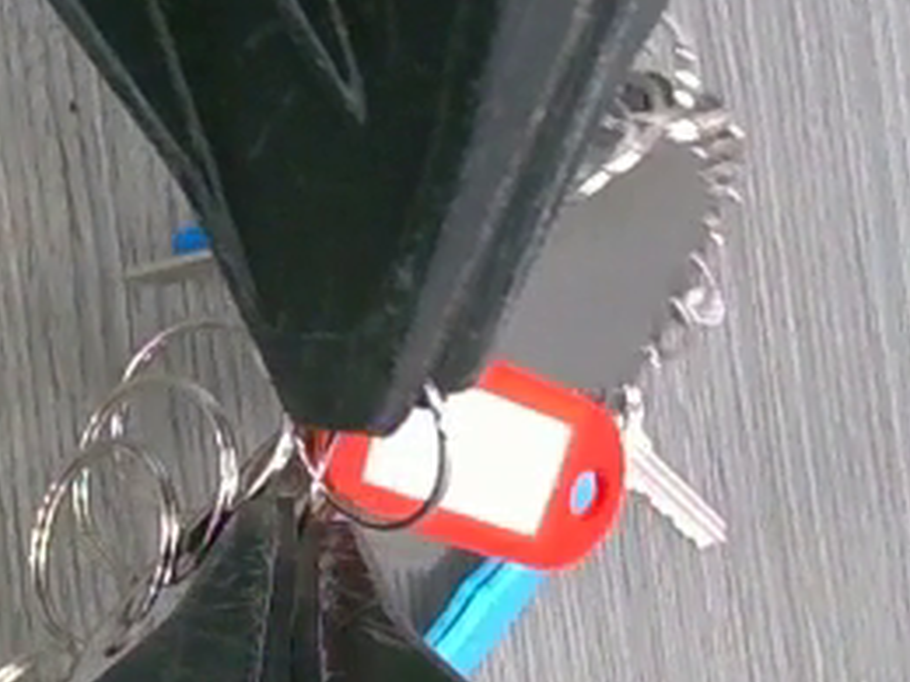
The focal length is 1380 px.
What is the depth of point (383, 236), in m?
0.112
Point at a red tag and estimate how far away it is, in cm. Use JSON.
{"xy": [533, 449], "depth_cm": 16.4}
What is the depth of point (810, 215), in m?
0.312
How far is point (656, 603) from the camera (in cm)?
28.6
